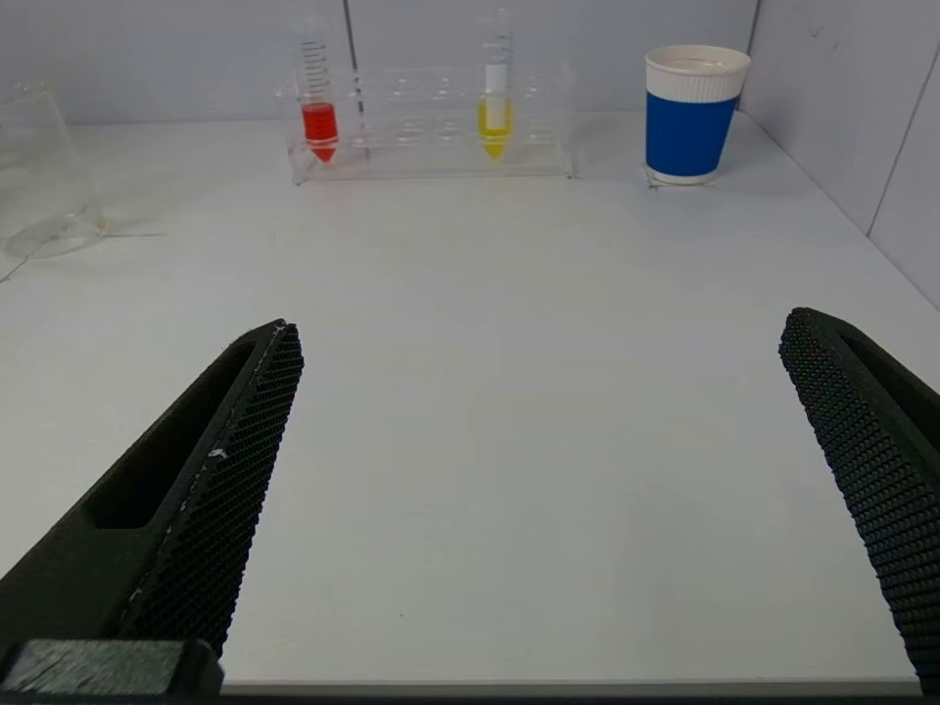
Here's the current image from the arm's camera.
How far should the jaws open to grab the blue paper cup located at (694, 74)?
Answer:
63 mm
